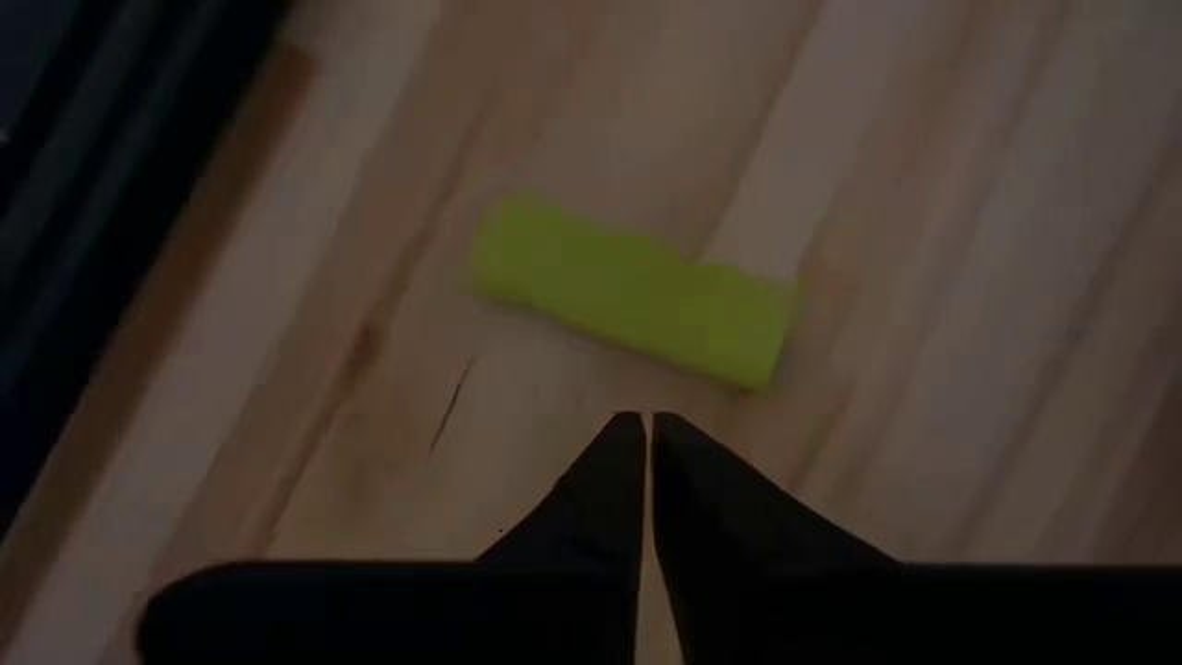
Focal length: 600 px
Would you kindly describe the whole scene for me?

A lime-green, roughly rectangular object with uneven edges lies on a wooden surface with visible grain, in dim light. Two dark, tapered gripper fingers reach in from the bottom of the view, and a dark area fills the upper left corner.

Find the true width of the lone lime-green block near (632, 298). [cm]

2.7 centimetres

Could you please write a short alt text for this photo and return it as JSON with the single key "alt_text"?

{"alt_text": "Dim view from a gripper camera of a lime-green block lying on a wooden surface, with dark gripper fingers at the bottom."}

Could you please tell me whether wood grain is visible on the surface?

Yes, it is visible.

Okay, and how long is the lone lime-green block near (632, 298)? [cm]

7.8 centimetres

